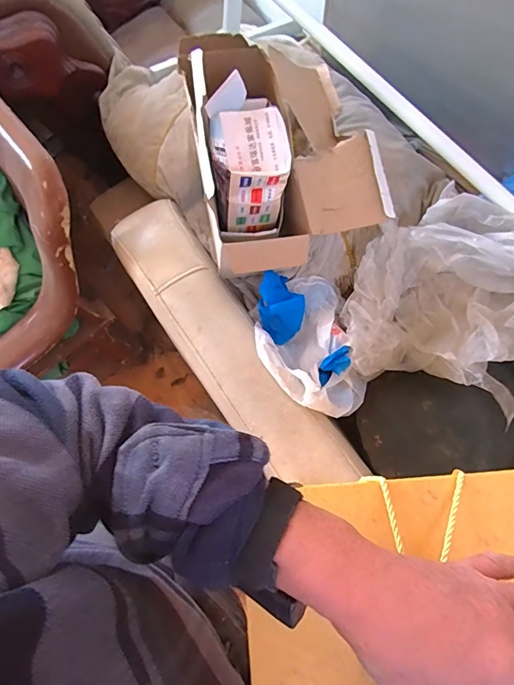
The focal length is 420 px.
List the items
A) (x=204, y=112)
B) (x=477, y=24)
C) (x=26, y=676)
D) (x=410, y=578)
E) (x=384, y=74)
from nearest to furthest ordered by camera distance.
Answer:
1. (x=26, y=676)
2. (x=410, y=578)
3. (x=204, y=112)
4. (x=477, y=24)
5. (x=384, y=74)

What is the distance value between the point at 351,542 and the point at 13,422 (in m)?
0.215

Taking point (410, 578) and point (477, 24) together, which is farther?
point (477, 24)

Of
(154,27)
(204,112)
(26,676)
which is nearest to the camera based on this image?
(26,676)

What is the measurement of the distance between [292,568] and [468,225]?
683 mm

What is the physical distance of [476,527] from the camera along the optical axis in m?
0.410

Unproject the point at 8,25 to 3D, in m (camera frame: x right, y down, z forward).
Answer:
(-0.502, -0.641, 0.847)

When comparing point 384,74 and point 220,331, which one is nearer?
point 220,331

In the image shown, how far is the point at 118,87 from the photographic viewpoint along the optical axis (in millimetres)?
1044

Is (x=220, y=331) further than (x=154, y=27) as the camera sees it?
No

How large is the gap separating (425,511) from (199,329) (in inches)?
17.66

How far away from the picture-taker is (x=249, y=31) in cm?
105.5

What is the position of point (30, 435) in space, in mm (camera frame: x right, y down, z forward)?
(-125, 51, 231)

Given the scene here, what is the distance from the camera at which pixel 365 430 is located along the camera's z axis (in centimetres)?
82.4

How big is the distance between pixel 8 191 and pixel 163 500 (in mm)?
969

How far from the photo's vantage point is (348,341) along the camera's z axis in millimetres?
741

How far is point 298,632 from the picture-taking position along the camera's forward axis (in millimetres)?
385

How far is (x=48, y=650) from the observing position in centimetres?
19.2

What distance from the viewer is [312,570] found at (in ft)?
0.811

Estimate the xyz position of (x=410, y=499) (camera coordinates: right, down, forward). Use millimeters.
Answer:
(154, 158, 420)

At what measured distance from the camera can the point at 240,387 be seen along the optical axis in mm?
692

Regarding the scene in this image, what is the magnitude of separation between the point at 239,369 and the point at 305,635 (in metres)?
0.396

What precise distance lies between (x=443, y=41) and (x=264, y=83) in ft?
1.300
